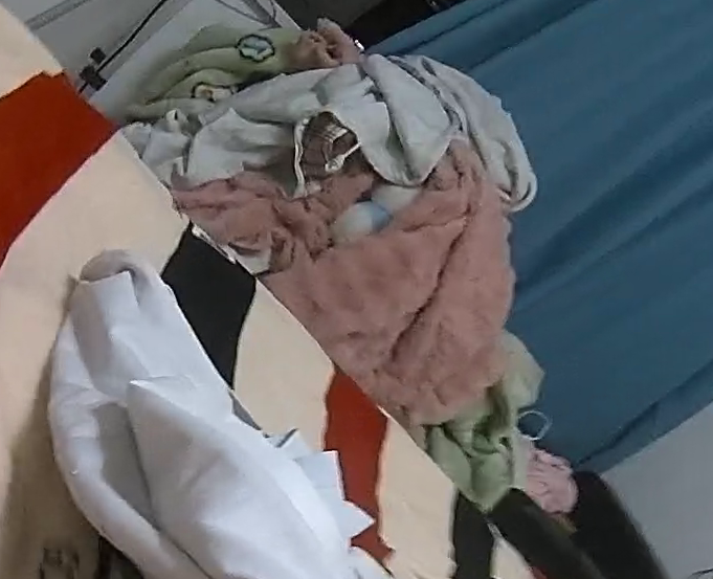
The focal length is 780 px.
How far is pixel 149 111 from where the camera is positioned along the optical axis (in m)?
1.468

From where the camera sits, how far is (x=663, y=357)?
2.127 meters

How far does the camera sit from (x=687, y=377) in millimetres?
2167

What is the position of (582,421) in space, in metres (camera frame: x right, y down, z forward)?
(0.657, 0.365, 2.176)

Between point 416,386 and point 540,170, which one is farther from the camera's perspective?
point 540,170

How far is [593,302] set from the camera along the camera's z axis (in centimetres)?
202.9

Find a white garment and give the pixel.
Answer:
(190, 432)

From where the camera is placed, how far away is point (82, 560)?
0.276 meters

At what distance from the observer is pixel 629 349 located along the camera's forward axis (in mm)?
2103

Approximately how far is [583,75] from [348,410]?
53.61 inches

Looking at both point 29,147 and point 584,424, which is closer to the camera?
point 29,147

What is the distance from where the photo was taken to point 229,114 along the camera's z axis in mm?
1333

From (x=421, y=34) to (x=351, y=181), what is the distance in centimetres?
52.6

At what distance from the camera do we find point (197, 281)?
2.011ft

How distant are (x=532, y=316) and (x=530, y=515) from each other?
2.371ft

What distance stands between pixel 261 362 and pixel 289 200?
757 millimetres

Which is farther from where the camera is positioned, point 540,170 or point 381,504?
point 540,170

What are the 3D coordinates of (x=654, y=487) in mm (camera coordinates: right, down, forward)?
(870, 542, 2093)
